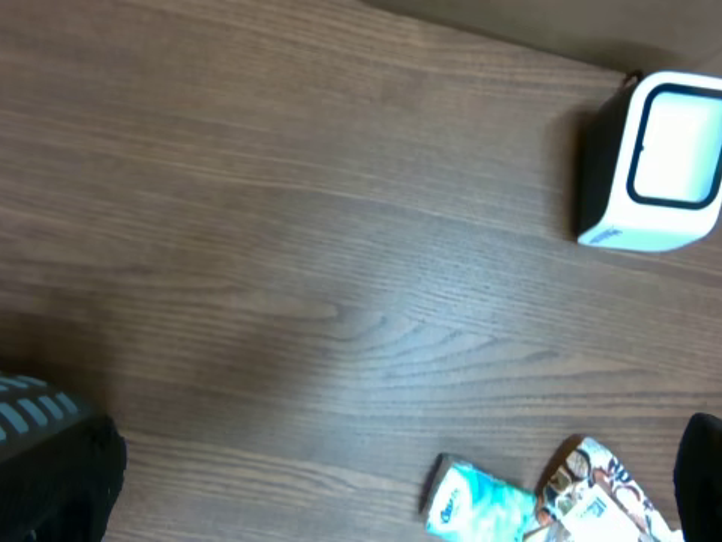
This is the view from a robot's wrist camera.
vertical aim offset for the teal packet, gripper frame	down by 0.245 m
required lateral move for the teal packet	right
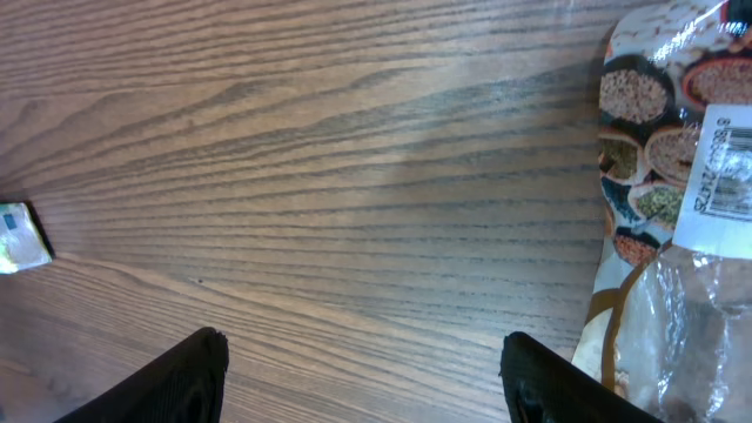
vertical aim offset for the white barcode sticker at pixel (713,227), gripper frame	up by 0.025 m
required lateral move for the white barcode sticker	right
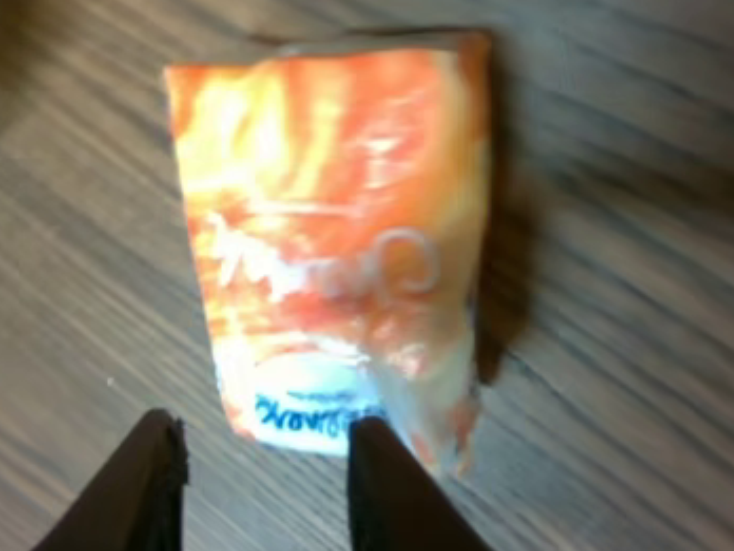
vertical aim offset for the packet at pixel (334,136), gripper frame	up by 0.035 m
